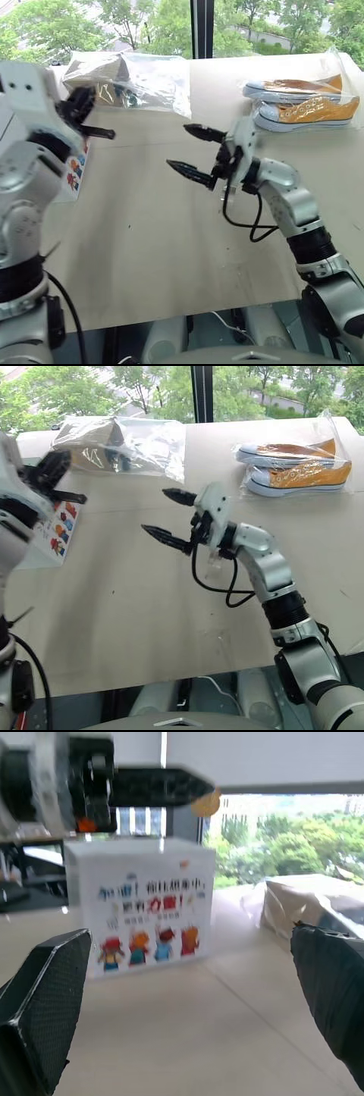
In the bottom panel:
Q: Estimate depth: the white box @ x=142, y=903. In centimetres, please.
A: 32.2 centimetres
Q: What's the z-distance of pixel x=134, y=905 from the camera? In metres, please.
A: 0.319 metres
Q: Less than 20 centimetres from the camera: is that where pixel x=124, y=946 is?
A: No
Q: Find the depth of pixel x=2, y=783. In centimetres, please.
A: 18.4 centimetres
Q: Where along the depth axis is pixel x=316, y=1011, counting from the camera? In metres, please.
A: 0.087 metres
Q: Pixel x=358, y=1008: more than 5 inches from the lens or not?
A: No
